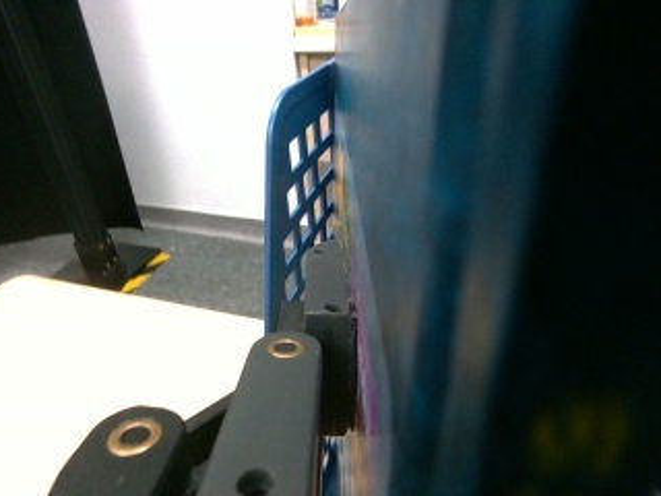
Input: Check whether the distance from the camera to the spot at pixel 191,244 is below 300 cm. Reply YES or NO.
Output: YES
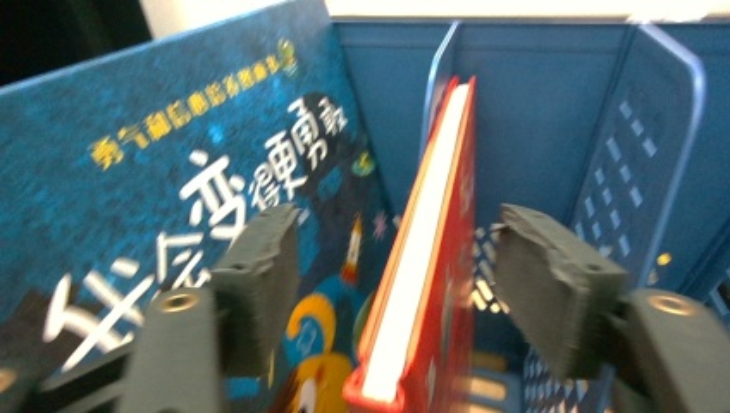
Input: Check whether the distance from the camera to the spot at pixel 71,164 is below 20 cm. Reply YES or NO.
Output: YES
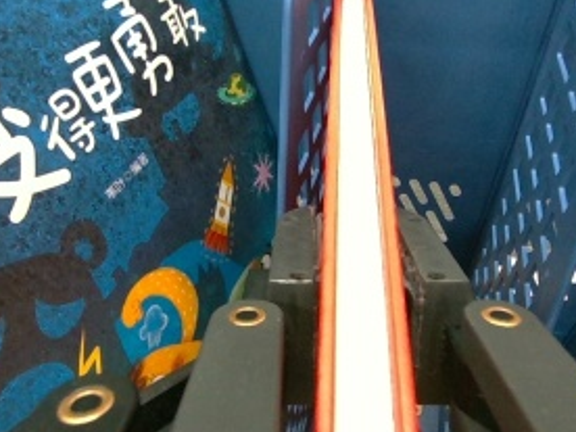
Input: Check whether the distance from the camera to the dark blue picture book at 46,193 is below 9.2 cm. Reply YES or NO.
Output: NO
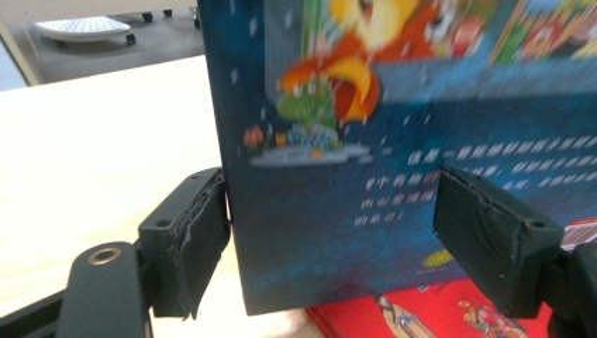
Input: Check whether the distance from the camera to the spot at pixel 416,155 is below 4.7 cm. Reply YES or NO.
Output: NO
